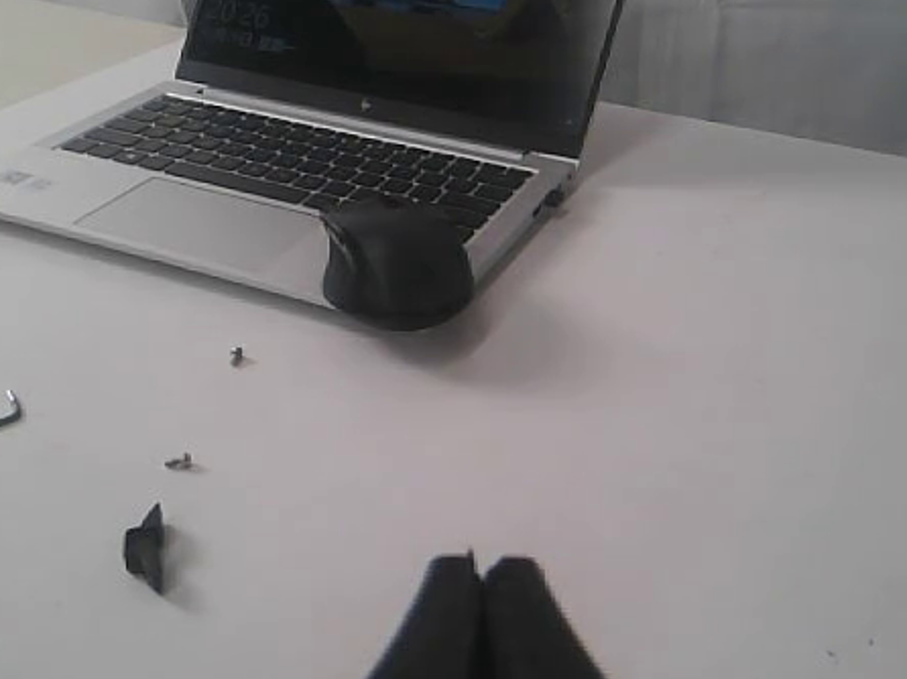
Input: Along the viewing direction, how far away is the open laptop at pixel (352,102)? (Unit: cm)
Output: approximately 64.8 centimetres
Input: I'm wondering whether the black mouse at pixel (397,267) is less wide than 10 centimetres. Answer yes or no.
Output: yes
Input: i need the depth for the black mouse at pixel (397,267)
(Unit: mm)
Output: approximately 440 millimetres
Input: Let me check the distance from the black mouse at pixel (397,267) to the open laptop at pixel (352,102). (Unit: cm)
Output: approximately 24.7 centimetres
